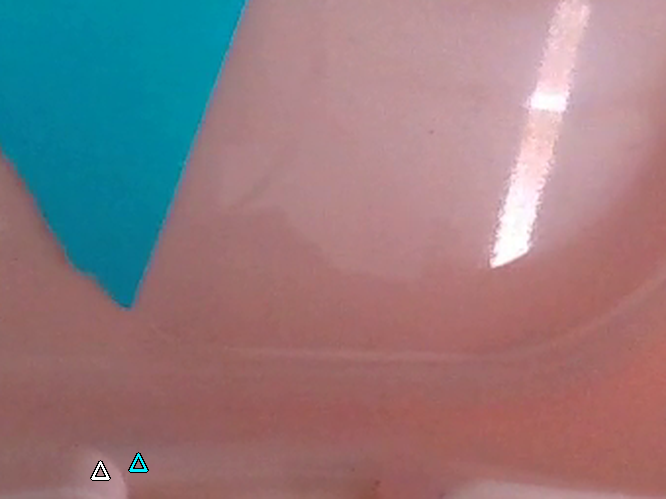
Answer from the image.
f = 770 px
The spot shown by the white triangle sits 6.1cm from the camera.
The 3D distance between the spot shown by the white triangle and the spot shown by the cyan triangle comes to 0.5cm.
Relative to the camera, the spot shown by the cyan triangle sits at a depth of 6.5cm.
